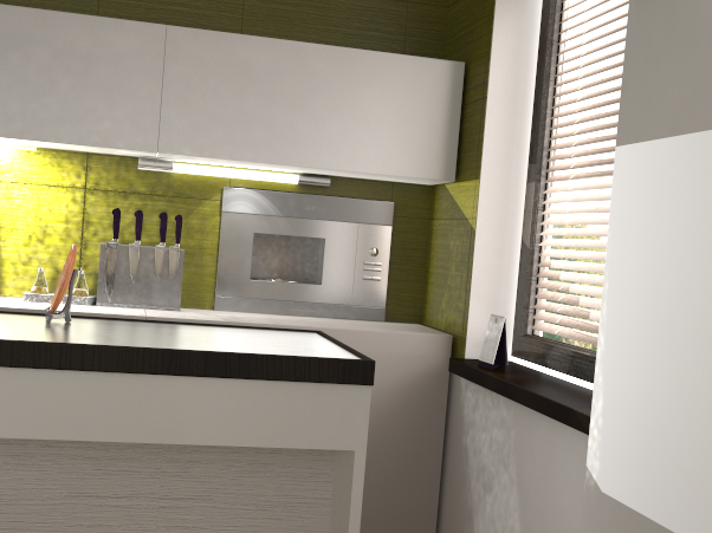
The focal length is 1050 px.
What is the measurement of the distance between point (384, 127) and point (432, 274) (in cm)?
64

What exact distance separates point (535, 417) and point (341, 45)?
5.77 feet

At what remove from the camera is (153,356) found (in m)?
2.13

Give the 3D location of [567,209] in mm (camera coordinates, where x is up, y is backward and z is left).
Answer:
(180, -3334, -672)

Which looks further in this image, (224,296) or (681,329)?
(224,296)

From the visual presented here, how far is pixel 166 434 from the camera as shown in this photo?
2145mm

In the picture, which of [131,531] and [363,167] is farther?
[363,167]

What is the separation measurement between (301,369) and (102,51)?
5.83ft

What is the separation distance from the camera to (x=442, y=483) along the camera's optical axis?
3.73 meters

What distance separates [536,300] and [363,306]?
2.61 ft

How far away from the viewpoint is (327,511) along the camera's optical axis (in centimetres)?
243

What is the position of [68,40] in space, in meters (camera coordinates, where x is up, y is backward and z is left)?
(0.75, -3.50, 0.95)

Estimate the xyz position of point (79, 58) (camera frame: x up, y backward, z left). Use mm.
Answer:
(689, -3509, 915)

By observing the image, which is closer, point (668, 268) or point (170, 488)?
point (668, 268)

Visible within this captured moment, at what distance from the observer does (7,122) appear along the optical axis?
11.4 feet

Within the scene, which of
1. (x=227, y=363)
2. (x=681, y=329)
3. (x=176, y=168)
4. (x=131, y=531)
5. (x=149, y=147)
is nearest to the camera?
(x=681, y=329)

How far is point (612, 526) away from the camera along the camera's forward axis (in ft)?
7.25

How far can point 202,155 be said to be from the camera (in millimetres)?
3605

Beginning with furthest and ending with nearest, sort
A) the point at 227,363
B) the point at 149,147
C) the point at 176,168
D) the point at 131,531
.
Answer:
the point at 176,168, the point at 149,147, the point at 131,531, the point at 227,363

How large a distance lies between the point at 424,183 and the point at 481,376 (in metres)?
1.04

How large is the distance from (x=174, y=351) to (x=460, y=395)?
5.47 ft

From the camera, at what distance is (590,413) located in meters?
2.53

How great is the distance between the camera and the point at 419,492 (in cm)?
368
